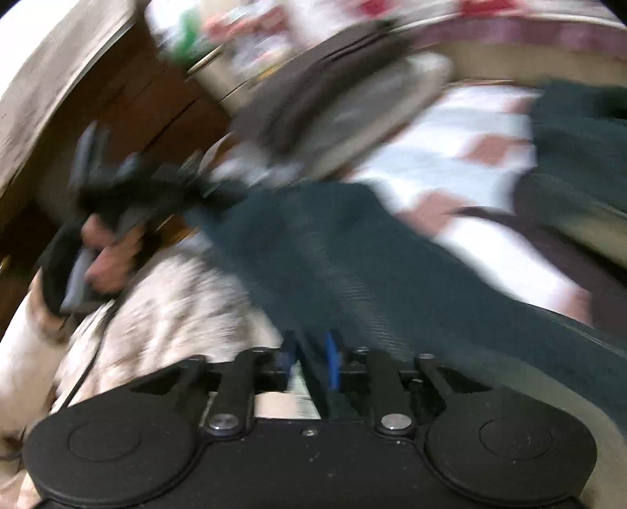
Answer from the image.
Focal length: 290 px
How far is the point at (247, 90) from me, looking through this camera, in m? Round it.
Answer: The depth is 0.87 m.
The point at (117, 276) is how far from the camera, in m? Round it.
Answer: Estimated at 0.26 m.
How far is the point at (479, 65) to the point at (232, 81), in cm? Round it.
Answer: It comes to 80 cm.
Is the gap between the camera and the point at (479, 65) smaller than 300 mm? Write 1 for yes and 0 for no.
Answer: 0
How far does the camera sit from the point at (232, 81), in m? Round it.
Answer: Maybe 0.84 m.
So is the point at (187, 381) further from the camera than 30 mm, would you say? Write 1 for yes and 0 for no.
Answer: 1
